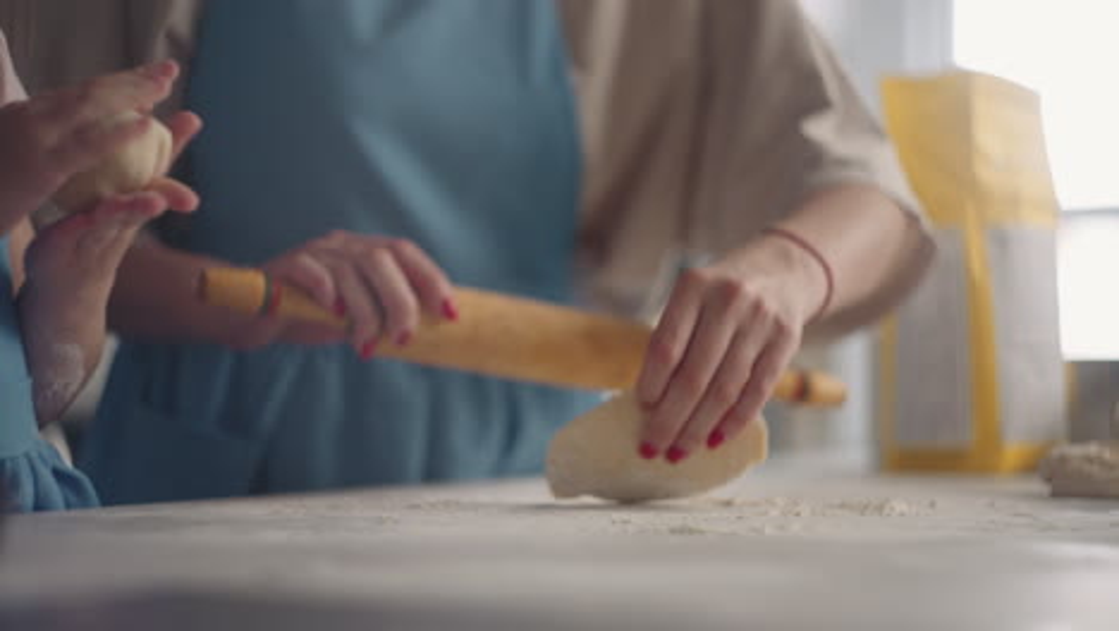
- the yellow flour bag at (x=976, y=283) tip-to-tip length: 29.3 centimetres.
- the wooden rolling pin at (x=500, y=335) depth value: 109.0 centimetres.
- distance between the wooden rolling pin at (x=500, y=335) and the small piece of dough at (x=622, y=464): 16.0 centimetres.
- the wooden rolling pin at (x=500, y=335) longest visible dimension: 39.9 centimetres.
